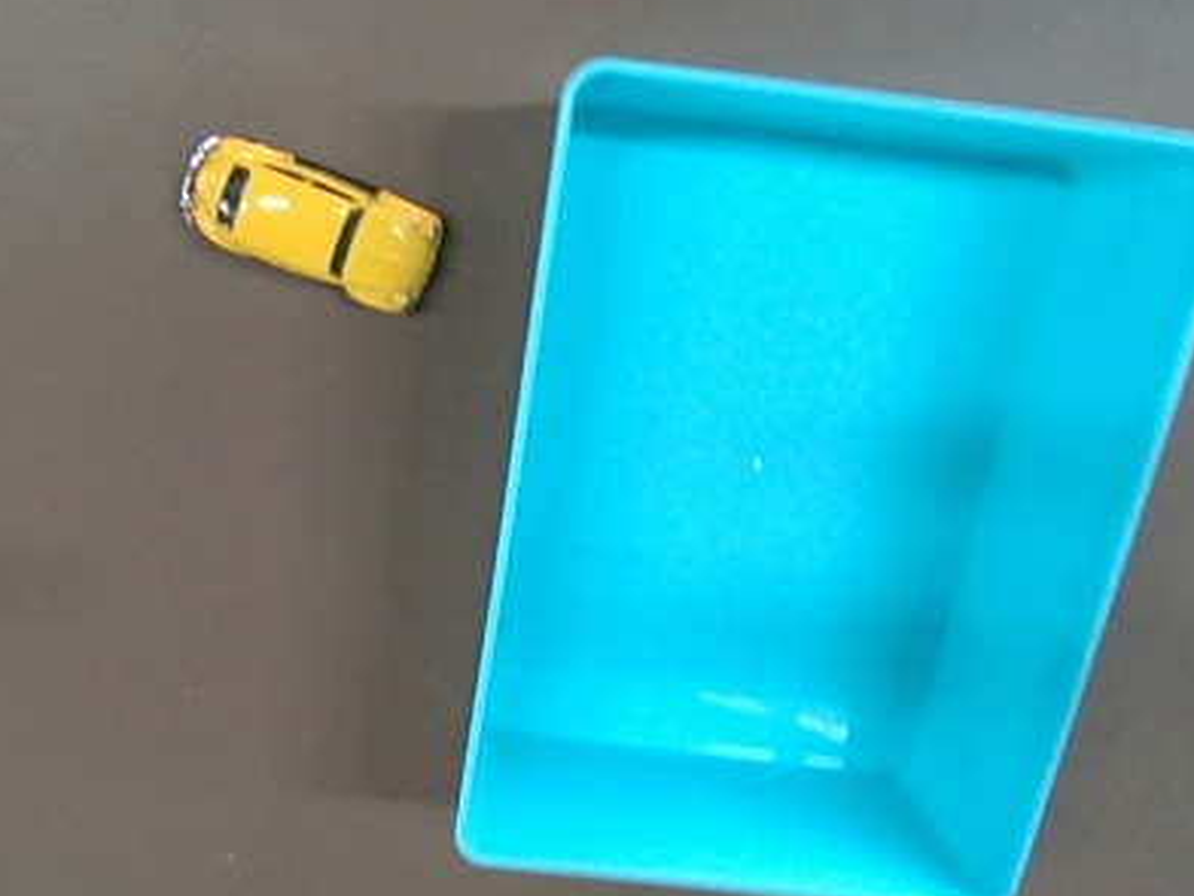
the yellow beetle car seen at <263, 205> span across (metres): 0.044
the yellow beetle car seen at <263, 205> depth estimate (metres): 0.479
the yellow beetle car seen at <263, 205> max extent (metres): 0.112
